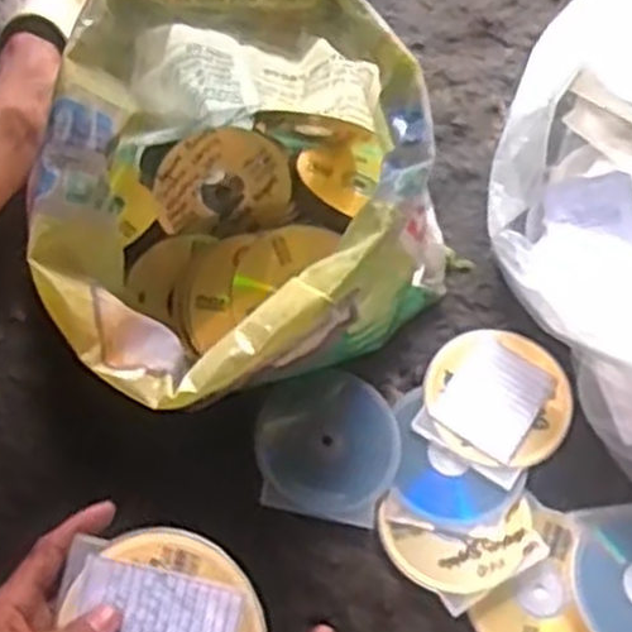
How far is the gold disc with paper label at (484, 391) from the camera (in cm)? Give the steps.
Opposite edges: (423, 400), (573, 400)
Real size ≈ 12.9 cm
Apparent size = 573 - 423 = 150 px
Focal length ≈ 960 px
Distance from the camera = focal length * real size / apparent size = 960 * 12.9 / 150 = 82.6 cm
